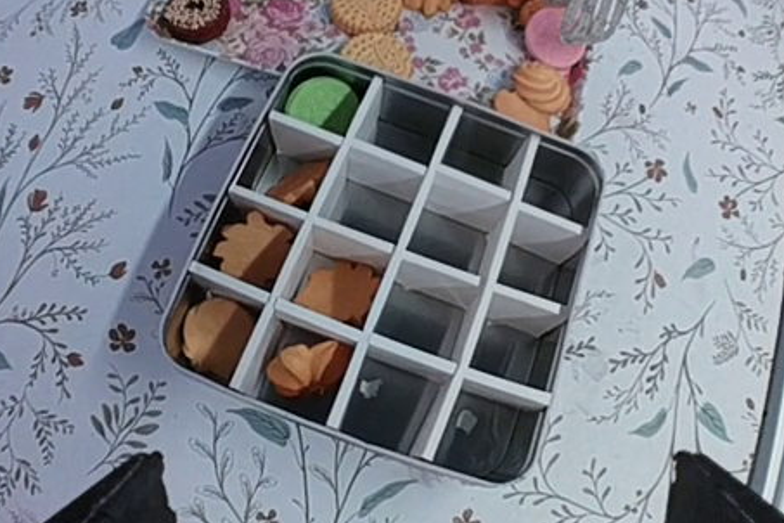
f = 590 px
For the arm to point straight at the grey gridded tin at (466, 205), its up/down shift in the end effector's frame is 53 mm down.
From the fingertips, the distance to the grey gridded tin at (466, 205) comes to 228 mm.
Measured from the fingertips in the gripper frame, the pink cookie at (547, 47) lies 87 mm right, 12 mm up and 329 mm forward.
